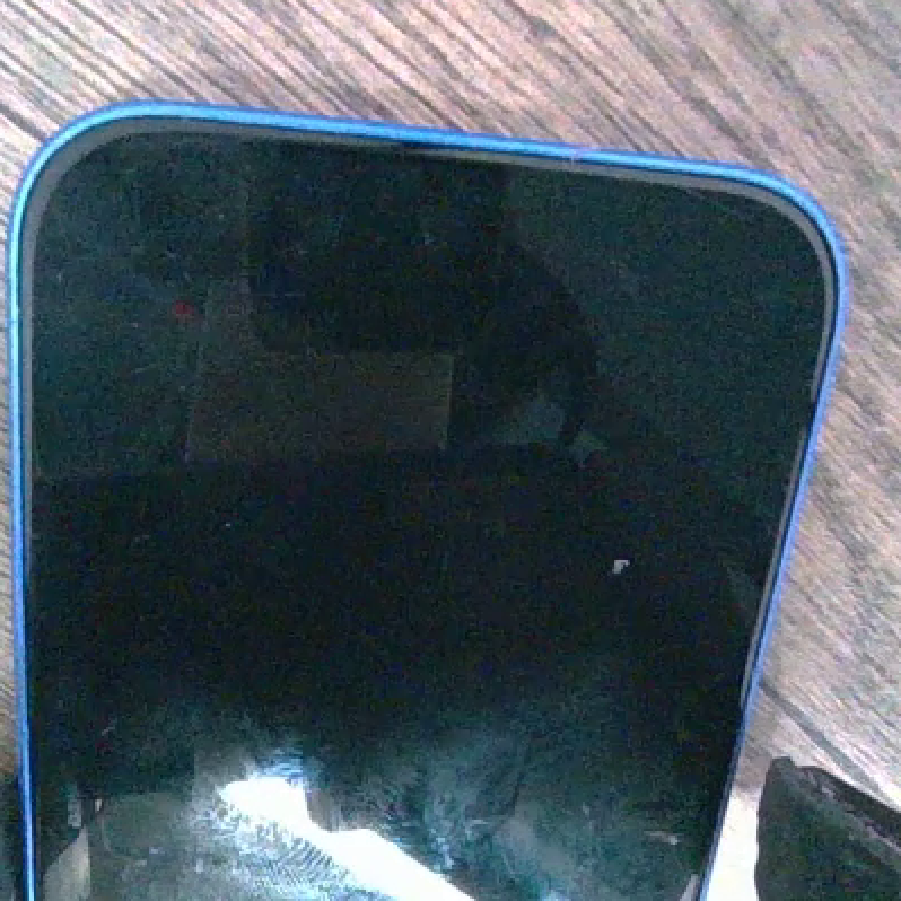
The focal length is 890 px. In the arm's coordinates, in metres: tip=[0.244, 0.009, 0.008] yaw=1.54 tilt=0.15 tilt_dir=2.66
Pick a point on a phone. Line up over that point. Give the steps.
Phone: at (416, 427)
Where the gripper would land: (398, 824)
Offset right in the picture ≈ 0.002 m
Offset up in the picture ≈ 0.044 m
Picture right, in the arm's axes = (cos(yaw), sin(yaw)) = (cos(1.54), sin(1.54)) = (0.031, 1.000)
Picture up, in the arm's axes = (-sin(yaw), cos(yaw)) = (-1.000, 0.031)
Move = offset right · picture right + offset up · picture up = 0.002 · (0.031, 1.000) + 0.044 · (-1.000, 0.031) = (-0.044, 0.003) m
New position = tip + move = (0.244, 0.009) + (-0.044, 0.003) = (0.200, 0.012) m
Distance to move = √((-0.044)² + 0.003²) = 0.044 m
Already lined up (within 0.02 m)? 0.044 ≥ 0.02, so no
